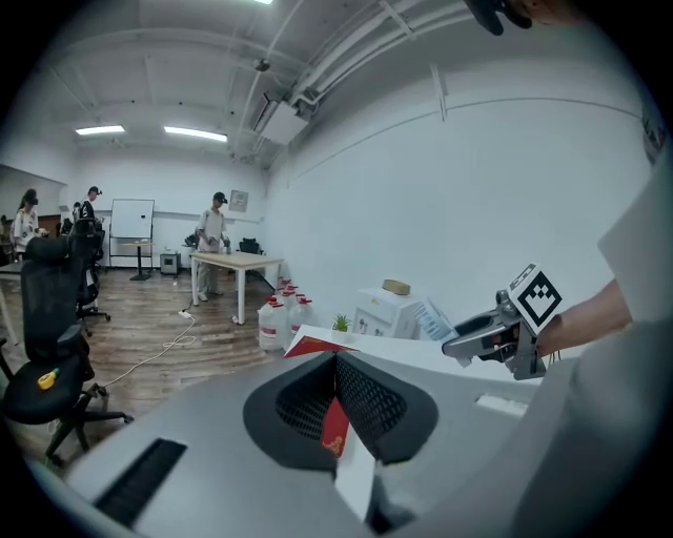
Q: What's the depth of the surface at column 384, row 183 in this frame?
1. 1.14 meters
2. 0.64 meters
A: 1. 1.14 meters
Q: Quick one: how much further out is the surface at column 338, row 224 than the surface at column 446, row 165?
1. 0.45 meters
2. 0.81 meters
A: 2. 0.81 meters
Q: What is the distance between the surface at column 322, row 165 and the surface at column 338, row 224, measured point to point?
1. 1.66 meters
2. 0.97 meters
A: 2. 0.97 meters
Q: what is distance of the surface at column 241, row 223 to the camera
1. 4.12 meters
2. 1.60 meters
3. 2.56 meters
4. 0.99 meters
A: 1. 4.12 meters
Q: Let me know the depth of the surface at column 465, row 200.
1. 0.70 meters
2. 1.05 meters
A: 1. 0.70 meters
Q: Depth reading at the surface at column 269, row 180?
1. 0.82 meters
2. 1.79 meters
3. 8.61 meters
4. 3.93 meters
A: 4. 3.93 meters
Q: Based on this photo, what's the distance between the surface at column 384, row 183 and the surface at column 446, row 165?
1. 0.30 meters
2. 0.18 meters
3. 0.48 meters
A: 3. 0.48 meters
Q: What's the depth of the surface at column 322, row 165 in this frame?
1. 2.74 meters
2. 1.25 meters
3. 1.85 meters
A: 3. 1.85 meters
